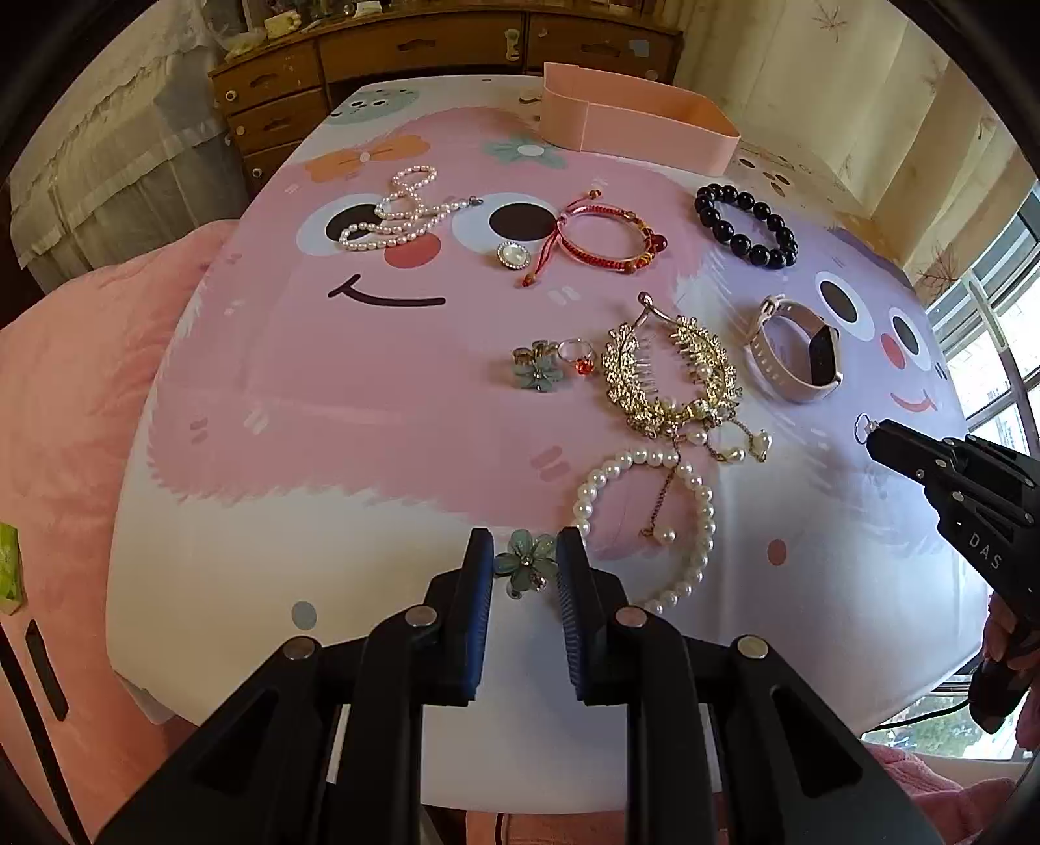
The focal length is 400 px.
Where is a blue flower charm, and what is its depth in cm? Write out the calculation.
Pixel: (528, 561)
Opposite edges: (525, 530), (525, 591)
Apparent size = 591 - 530 = 61 px
True size ≈ 2.4 cm
Distance = focal length × true size / apparent size = 400 × 2.4 / 61 = 15.7 cm
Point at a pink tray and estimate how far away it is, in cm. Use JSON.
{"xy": [590, 110], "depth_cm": 22.4}
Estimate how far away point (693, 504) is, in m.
0.162
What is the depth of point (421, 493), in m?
0.161
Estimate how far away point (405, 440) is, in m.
0.169
